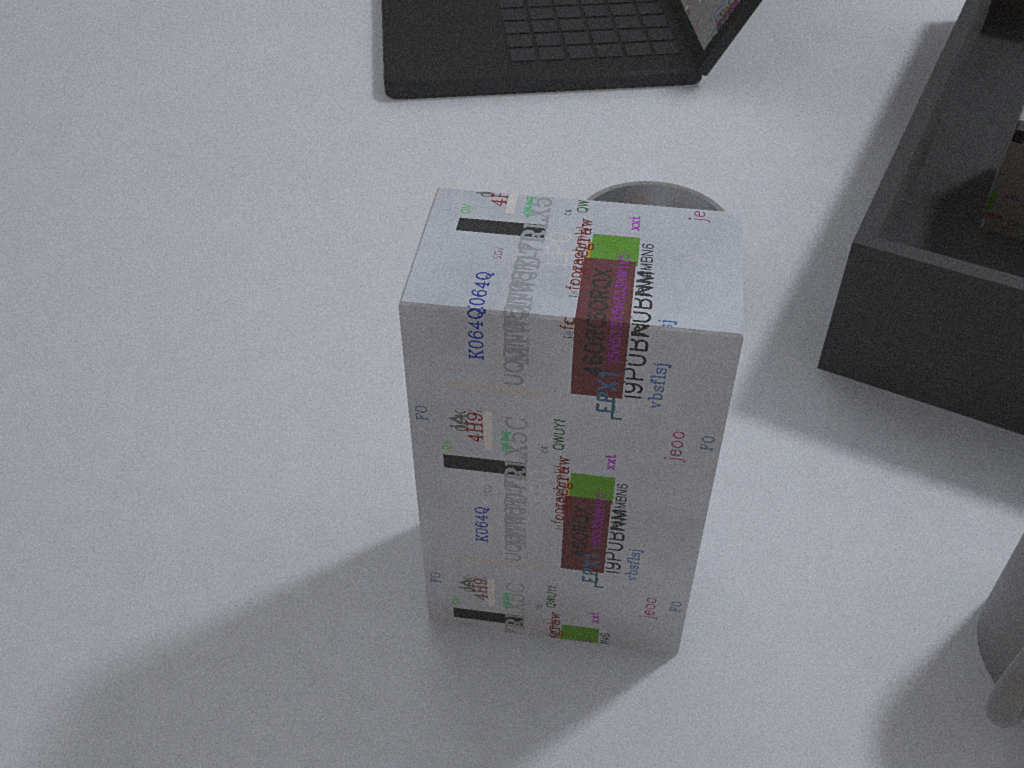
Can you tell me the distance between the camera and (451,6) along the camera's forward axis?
751mm

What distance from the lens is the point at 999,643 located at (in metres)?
0.39

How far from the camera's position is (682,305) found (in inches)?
11.66

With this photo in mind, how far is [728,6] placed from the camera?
677 mm

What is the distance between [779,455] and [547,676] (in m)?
0.15

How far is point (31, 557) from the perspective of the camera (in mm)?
433

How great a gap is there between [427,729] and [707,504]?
0.13 meters

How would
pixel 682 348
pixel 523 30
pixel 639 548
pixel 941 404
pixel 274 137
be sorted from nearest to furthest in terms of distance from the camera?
pixel 682 348
pixel 639 548
pixel 941 404
pixel 274 137
pixel 523 30

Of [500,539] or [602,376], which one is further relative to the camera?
[500,539]

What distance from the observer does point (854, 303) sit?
18.79 inches

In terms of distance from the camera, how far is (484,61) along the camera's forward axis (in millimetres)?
695

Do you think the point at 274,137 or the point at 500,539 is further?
the point at 274,137

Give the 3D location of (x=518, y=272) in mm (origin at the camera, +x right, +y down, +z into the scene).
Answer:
(2, -32, 306)

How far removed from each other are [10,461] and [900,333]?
39.6 cm

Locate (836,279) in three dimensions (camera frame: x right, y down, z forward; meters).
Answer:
(0.169, -0.054, 0.558)

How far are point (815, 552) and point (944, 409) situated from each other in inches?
4.33

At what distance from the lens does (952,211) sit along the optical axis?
1.952 ft
